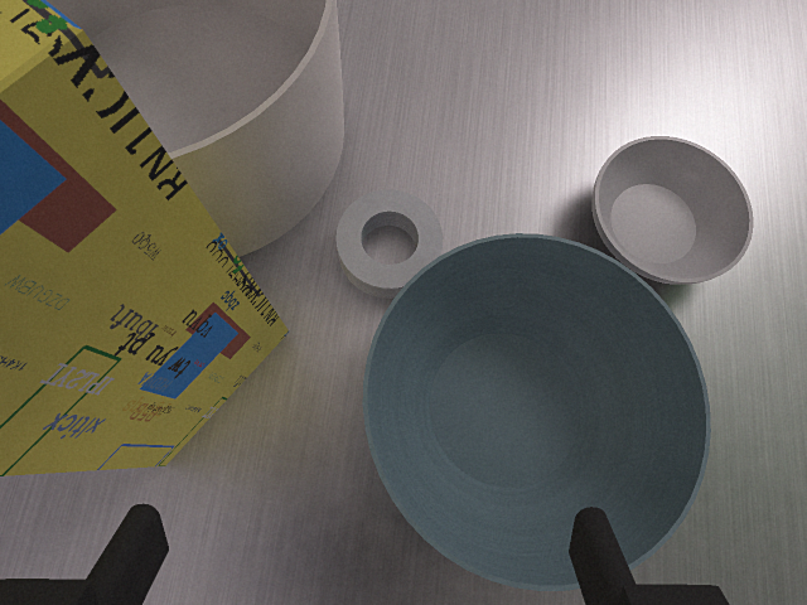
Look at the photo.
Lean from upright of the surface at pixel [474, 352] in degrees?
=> 90
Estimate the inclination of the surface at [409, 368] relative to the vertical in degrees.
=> 43
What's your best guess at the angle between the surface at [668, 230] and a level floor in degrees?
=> 0
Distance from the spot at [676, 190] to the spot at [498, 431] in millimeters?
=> 187
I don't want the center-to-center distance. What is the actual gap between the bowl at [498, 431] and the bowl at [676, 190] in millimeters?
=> 31
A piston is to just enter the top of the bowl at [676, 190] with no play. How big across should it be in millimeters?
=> 87
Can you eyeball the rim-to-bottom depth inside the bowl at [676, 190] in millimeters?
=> 22
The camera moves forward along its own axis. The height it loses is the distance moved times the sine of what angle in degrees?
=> 73
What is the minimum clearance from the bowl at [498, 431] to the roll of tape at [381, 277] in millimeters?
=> 17
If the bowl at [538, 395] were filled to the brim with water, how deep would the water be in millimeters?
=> 59
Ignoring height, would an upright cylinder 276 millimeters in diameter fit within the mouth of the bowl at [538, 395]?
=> no
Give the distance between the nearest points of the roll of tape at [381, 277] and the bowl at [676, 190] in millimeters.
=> 86
